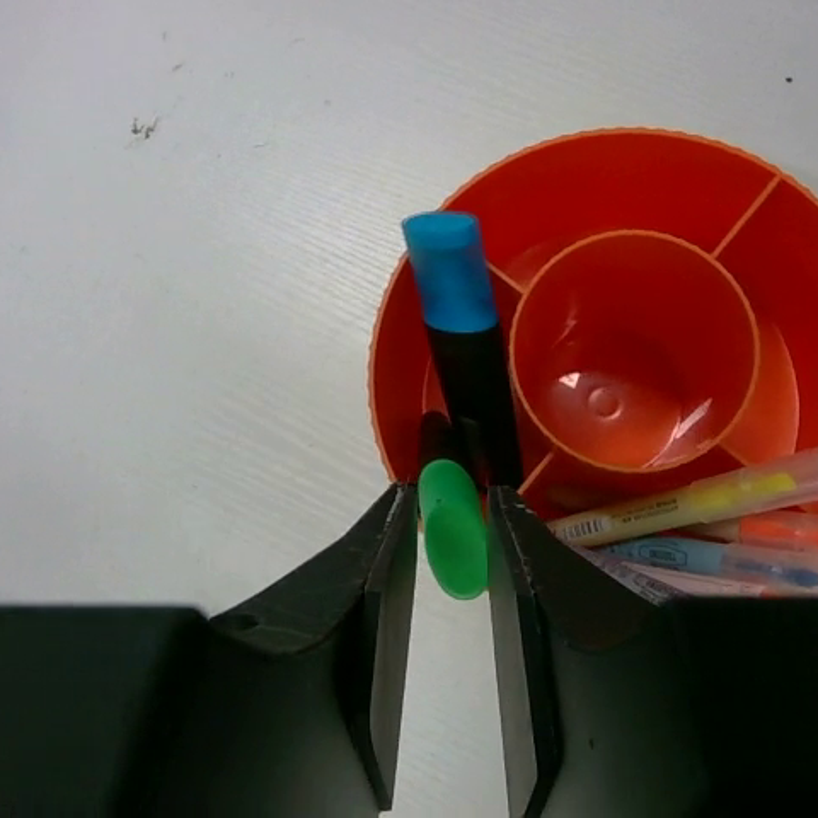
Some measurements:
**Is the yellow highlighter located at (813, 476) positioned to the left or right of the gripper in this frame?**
right

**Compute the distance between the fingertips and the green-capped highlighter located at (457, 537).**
~15 millimeters

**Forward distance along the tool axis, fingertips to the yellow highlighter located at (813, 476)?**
~21 millimeters

